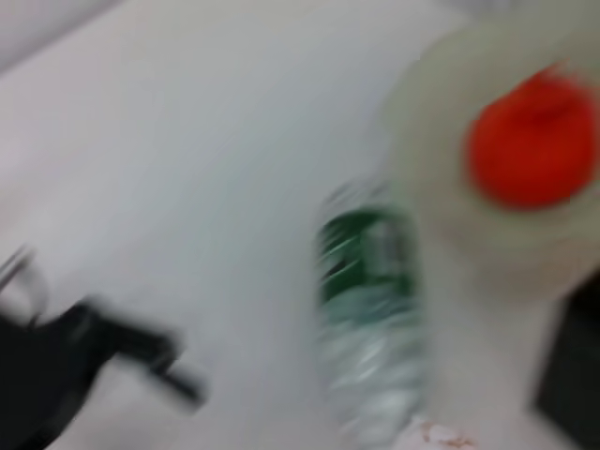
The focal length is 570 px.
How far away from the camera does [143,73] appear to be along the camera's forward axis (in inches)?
21.90

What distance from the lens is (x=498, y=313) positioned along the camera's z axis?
13.16 inches

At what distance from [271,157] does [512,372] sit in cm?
23.8

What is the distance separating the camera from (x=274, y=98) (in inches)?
19.31

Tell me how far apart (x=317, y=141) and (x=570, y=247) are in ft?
0.656

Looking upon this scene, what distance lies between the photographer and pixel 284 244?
0.399m

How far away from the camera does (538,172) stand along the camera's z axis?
35.0 centimetres

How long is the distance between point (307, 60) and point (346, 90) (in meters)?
0.060

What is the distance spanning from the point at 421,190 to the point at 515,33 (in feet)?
0.429

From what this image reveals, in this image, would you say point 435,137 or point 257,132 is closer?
point 435,137

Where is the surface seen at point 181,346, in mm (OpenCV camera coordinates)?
(-81, 78, 371)

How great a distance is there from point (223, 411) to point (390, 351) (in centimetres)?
11.5

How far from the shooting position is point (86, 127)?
0.530 m

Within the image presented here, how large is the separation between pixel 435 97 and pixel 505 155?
6.2 cm

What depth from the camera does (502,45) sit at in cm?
40.5

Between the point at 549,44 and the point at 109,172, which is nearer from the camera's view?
the point at 549,44

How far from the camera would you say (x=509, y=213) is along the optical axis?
37.0cm

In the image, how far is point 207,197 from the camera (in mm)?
442

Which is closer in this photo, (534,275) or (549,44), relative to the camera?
(534,275)

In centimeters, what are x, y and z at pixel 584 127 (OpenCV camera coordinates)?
(16.3, -5.8, 33.5)

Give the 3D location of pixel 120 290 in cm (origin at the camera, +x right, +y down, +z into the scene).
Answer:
(-13.3, 4.6, 41.0)

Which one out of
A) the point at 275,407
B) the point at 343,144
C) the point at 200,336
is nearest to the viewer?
the point at 275,407

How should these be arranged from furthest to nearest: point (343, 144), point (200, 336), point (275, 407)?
point (343, 144) > point (200, 336) > point (275, 407)
